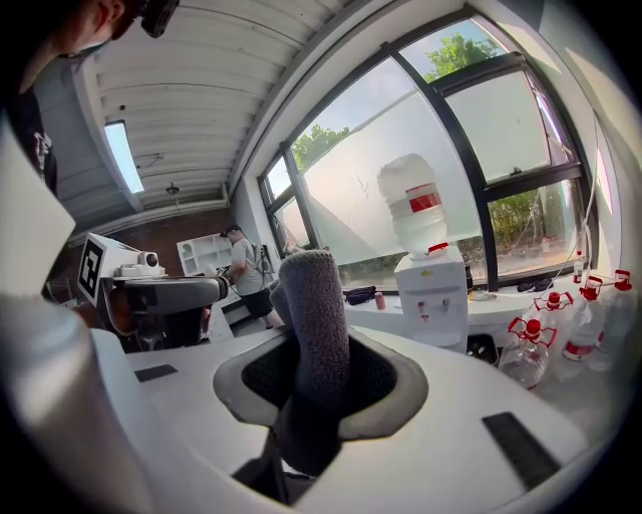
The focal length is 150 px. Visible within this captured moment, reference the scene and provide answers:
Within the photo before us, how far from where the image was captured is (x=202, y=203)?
2.410 metres

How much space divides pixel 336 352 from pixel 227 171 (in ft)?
10.772

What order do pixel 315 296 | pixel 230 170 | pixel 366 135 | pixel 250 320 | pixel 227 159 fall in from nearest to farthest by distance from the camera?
pixel 315 296, pixel 366 135, pixel 227 159, pixel 230 170, pixel 250 320

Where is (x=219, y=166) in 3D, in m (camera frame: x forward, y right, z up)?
(2.104, -1.768, 1.501)

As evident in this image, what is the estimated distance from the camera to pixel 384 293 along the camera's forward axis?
4.709ft

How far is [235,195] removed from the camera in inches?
111.38

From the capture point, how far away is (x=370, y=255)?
152.0 centimetres

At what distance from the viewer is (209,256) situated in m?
2.556

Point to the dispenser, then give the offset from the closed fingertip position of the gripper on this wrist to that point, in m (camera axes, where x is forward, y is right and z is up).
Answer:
(432, 296), offset (0.473, 0.503, -0.141)

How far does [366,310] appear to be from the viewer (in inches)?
50.85

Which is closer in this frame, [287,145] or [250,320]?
[287,145]

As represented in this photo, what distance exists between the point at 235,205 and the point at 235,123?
179.3cm

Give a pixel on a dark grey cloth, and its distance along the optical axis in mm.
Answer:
(312,311), 77 mm

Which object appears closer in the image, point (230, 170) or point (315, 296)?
point (315, 296)

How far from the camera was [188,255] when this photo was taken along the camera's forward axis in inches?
89.65

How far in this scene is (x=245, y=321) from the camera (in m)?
2.991

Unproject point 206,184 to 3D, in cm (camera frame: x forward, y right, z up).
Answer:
(238.5, -225.9, 135.0)

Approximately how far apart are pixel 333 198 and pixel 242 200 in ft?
6.386

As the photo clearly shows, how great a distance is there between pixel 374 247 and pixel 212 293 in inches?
58.18
